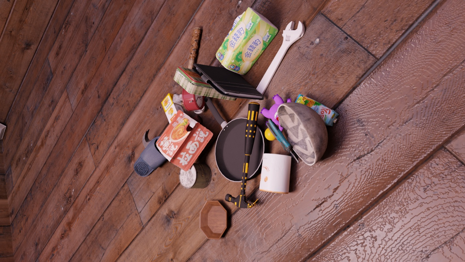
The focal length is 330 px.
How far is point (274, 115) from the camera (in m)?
0.953
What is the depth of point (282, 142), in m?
0.945
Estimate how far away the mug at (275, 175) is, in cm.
94.4
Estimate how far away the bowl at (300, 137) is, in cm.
87.3
